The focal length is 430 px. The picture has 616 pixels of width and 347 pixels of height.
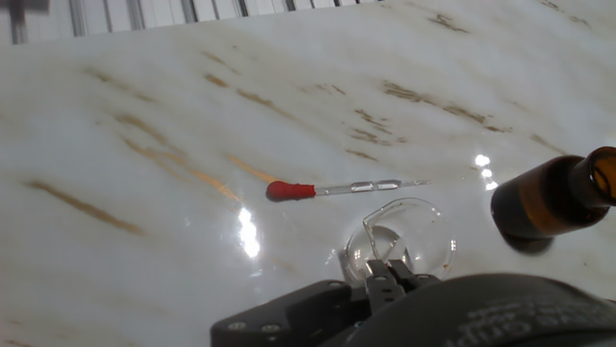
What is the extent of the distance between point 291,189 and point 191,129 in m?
0.094

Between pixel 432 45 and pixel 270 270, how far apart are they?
265 mm

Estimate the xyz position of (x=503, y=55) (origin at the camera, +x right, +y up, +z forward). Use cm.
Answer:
(19.1, 12.0, 44.0)

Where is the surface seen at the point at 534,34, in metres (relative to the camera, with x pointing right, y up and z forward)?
(0.230, 0.147, 0.457)

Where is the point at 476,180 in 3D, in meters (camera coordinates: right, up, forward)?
(0.145, -0.005, 0.390)

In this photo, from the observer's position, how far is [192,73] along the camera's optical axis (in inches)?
14.40

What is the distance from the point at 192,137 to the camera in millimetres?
348

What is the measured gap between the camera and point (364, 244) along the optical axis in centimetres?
34.9

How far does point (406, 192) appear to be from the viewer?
0.372m

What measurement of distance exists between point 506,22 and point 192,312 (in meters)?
0.410

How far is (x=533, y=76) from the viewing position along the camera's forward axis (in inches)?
17.29

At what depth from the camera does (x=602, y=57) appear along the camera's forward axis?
1.530ft

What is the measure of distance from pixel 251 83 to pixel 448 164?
187 mm

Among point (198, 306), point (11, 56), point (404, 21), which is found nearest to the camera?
point (198, 306)

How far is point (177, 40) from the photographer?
372mm

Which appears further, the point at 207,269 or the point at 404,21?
the point at 404,21

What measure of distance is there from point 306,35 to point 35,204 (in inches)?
10.18

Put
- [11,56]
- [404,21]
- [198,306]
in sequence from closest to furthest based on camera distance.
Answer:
[198,306], [11,56], [404,21]

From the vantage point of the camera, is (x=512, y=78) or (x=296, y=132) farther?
(x=512, y=78)

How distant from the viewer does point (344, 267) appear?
1.118 ft

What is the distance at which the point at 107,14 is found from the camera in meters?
0.368

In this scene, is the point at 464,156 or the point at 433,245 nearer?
the point at 433,245
